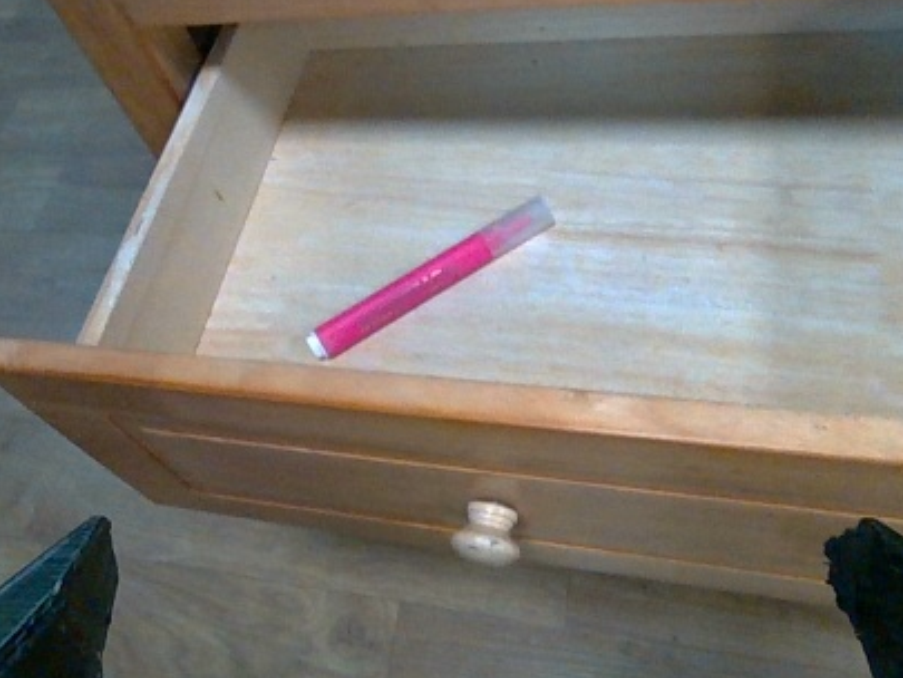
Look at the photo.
end effector tip to the drawer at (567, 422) distance:
16.1 cm
left or right from the fingertips to the round knob:
right
the round knob along-axis offset from the fingertips:
16.2 cm
the pink marker from gripper fingertips:
31.1 cm
